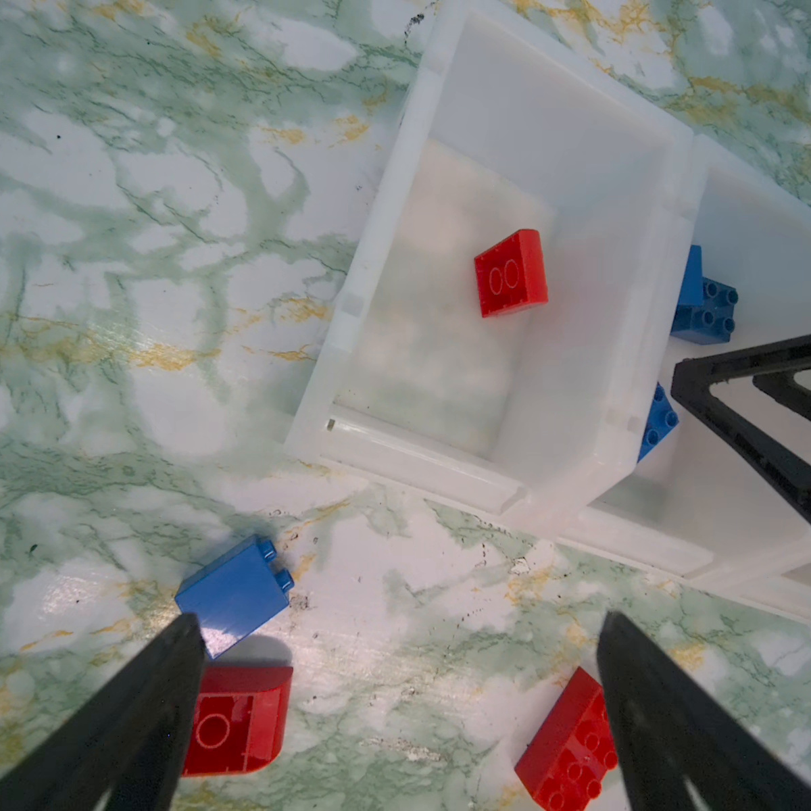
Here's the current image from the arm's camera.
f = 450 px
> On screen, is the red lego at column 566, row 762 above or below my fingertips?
Below
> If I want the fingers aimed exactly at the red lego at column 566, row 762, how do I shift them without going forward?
Right: 3.5 in, down: 7.4 in
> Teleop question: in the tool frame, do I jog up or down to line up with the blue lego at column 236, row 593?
Down
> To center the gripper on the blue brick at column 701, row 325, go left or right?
Right
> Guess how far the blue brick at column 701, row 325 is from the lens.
About 10.4 in
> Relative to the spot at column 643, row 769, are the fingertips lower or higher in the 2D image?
Higher
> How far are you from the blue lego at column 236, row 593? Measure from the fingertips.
About 5.3 in
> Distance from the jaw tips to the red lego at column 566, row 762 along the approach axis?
About 2.6 in
